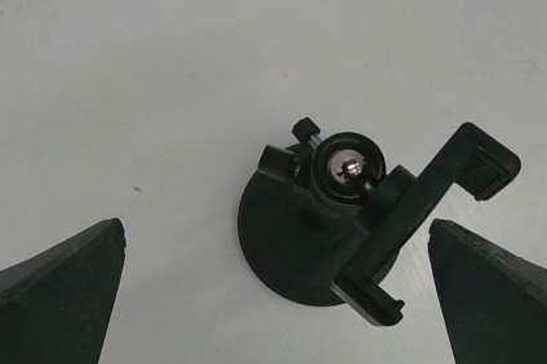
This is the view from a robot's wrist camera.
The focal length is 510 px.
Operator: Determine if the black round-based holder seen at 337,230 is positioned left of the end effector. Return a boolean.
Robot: false
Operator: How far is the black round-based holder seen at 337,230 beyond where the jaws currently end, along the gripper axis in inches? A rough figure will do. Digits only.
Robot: 4
